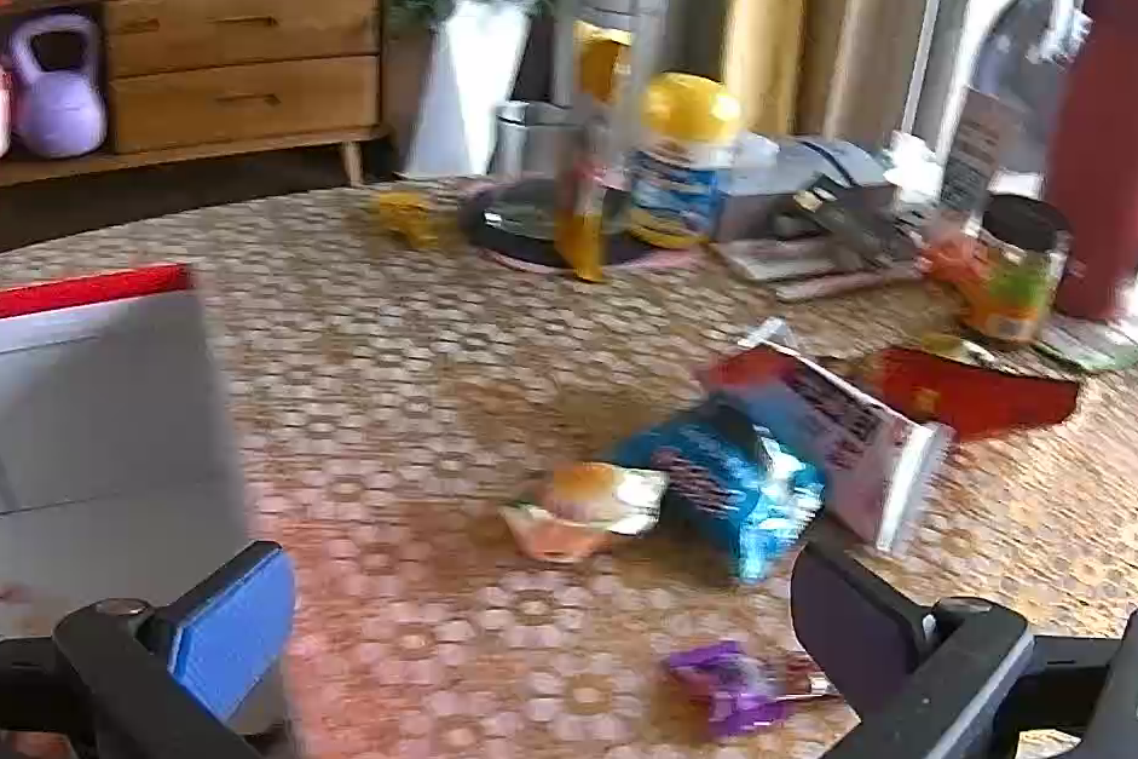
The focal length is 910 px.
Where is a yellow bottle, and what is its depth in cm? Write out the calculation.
Location: (691, 119)
Opposite edges: (667, 247), (699, 76)
Apparent size = sqrt((699 - 667)^2 + (247 - 76)^2) = 174 px
True size: about 11.1 cm
Depth = focal length * true size / apparent size = 910 * 11.1 / 174 = 58.1 cm
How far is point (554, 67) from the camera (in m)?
1.81
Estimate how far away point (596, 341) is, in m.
0.49
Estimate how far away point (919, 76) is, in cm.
151.8
